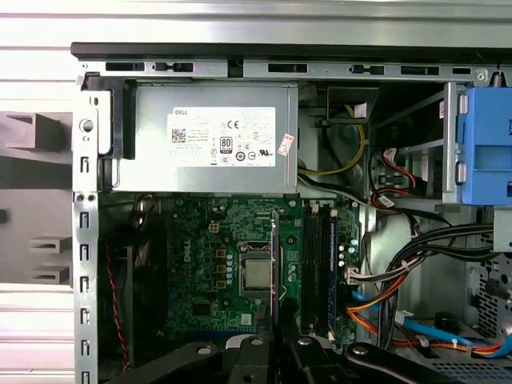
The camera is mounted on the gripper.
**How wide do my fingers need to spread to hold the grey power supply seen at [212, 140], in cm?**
roughly 7.8 cm

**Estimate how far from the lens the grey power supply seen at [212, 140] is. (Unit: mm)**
Close to 228 mm.

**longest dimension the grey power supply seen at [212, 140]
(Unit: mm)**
I'd guess 116 mm.

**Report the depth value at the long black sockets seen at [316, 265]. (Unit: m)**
Its depth is about 0.367 m.

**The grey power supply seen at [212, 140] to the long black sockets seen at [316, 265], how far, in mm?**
~210 mm

